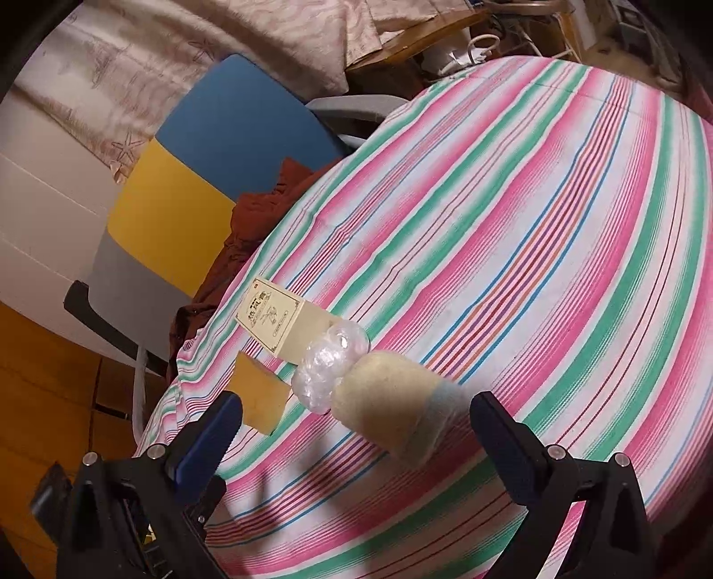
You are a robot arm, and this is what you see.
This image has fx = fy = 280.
Distance to the point at (238, 262) exceeds distance to the sock located at (392, 409) by how much (cm)? A rough figure will do. Reply in plain English.
Approximately 51 centimetres.

Can you measure the wrap located at (329, 364) to the sock located at (392, 409) (cm)? A rough figure will do. Reply in plain English.
It's about 7 centimetres.

Which is at a greater distance from the camera, the point at (490, 317) or the point at (144, 297)? Reply in plain English.
The point at (144, 297), I'd say.

What's the camera's distance to the wrap located at (329, 364) (cm)? A rough figure will do. Reply in plain English.
The depth is 19 centimetres.

What's the distance to the point at (311, 373) from the camera position (cm)? A rough figure will do. Reply in plain English.
I'd say 20 centimetres.

